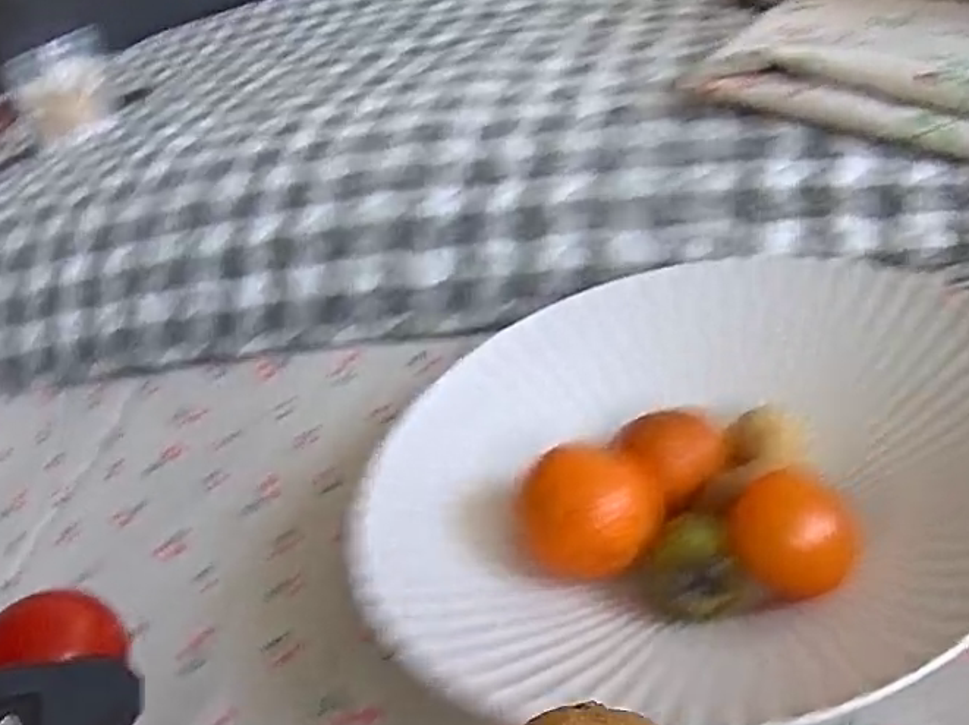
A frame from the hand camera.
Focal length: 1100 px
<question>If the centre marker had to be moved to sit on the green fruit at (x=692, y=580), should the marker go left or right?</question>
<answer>Right.</answer>
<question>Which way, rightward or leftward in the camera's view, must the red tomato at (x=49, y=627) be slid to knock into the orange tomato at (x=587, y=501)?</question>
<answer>Rightward.</answer>
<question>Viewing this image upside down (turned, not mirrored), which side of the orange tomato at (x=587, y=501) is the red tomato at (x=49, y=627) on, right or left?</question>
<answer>Right.</answer>
